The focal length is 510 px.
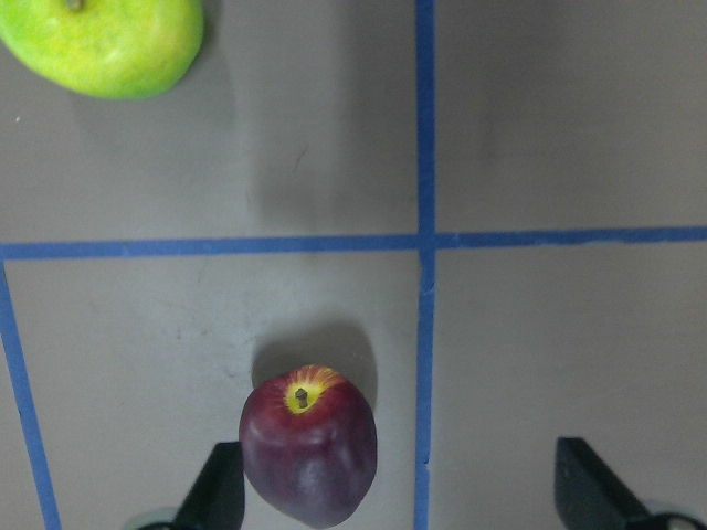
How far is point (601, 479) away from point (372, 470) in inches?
6.27

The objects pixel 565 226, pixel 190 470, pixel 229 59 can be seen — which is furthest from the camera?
pixel 190 470

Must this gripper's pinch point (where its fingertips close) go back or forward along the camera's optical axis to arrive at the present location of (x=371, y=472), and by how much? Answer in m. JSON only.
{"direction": "forward", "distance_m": 0.099}

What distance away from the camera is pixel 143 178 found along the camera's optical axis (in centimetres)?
23.2

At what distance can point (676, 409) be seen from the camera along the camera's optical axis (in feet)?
1.004

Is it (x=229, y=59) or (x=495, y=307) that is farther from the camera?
(x=495, y=307)

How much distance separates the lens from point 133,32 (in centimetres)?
20.5

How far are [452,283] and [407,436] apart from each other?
0.094 metres

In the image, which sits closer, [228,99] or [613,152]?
[228,99]

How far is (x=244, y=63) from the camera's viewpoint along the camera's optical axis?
0.220m

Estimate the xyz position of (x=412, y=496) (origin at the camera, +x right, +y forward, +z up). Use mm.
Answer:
(32, 304, -139)

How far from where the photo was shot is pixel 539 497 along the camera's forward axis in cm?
31.6

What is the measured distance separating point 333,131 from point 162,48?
7.9cm

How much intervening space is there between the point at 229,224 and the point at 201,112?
52 mm

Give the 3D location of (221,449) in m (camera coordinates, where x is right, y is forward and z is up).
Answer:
(-0.037, 0.139, -0.051)

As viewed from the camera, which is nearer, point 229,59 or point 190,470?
point 229,59

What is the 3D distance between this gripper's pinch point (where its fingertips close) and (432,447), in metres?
0.146

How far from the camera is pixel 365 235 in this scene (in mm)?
251

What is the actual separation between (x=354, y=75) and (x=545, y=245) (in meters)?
0.128

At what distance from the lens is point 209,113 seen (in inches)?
8.84

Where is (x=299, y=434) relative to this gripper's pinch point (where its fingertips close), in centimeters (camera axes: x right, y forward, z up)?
(-3.9, 7.8, -2.1)

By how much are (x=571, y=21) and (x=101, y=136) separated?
0.215 m

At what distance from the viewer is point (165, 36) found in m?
0.210

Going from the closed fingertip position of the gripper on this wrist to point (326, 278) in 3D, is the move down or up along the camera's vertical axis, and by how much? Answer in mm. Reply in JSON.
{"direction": "up", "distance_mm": 51}

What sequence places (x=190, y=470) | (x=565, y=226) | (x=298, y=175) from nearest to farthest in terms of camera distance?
(x=298, y=175)
(x=565, y=226)
(x=190, y=470)

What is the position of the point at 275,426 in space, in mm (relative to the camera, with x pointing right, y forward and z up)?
(-39, 244, -78)

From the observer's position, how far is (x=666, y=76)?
0.241 metres
